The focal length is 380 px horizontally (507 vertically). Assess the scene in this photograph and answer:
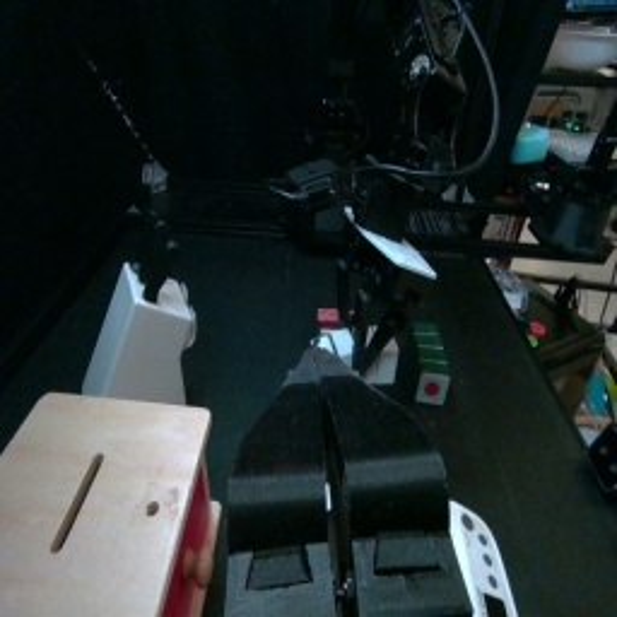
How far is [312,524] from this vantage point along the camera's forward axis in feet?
0.21

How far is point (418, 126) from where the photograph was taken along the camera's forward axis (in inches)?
15.63

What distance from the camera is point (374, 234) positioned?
15.75 inches

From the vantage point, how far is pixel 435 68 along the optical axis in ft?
1.23

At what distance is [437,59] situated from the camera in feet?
1.25

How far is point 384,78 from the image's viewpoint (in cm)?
87.8
